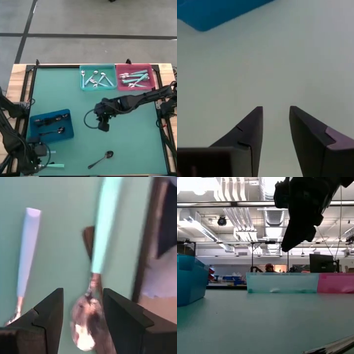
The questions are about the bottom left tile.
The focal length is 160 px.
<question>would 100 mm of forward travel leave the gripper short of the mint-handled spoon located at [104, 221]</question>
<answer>No</answer>
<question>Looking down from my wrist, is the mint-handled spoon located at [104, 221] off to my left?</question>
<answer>No</answer>
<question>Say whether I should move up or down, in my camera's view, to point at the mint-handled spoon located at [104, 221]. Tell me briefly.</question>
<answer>Up, toward the mint-handled spoon located at [104, 221].</answer>
